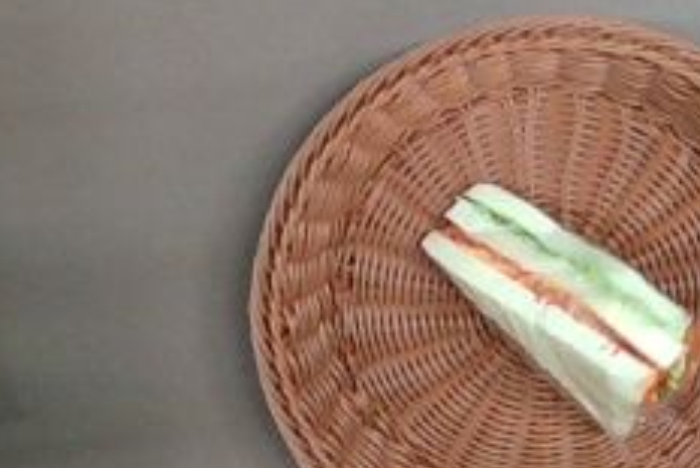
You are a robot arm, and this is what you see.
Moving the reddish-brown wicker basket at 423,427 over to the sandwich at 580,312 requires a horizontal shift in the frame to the right.
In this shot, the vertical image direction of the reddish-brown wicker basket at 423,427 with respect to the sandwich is down.
